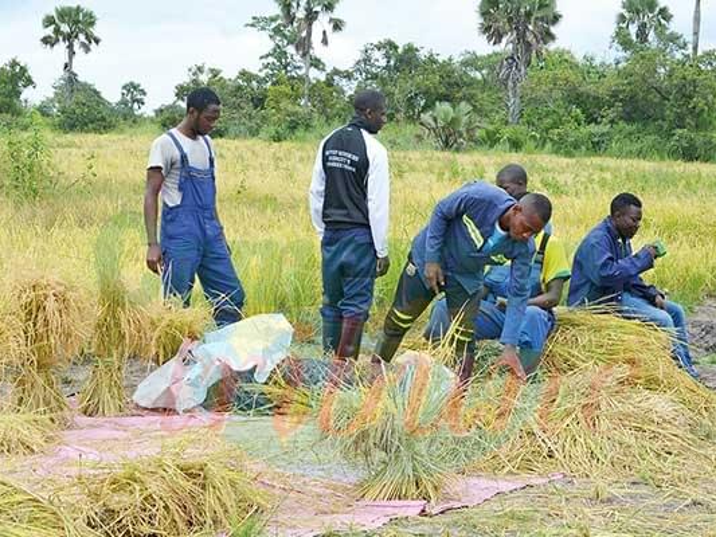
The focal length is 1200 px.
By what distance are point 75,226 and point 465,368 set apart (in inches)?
226

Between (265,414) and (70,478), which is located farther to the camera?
(265,414)

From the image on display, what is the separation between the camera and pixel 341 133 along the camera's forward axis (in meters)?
6.10

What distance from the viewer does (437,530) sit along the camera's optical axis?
151 inches

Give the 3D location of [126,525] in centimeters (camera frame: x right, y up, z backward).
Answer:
(-68, -75, -351)

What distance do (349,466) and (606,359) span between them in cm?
213

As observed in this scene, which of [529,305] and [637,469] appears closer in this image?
[637,469]

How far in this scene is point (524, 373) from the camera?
5.80m

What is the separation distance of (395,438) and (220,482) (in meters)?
0.74

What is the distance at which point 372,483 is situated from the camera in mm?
4195

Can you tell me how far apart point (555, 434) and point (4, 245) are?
14.7 feet

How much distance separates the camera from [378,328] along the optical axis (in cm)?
799

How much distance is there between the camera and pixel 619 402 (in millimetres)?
5207

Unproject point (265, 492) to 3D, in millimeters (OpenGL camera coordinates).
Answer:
(-305, -737, -3946)

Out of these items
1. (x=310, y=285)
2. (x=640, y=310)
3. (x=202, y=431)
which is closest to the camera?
(x=202, y=431)

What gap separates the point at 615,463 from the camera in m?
4.77

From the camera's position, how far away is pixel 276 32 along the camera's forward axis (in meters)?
49.9

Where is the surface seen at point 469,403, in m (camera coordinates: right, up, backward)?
(0.46, -0.56, -4.94)

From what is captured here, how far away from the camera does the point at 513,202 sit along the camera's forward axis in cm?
565

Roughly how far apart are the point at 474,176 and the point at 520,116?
73.6 feet

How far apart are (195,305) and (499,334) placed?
66.7 inches

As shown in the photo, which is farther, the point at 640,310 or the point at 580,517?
the point at 640,310

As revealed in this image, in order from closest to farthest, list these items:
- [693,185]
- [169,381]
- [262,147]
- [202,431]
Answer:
[202,431], [169,381], [693,185], [262,147]
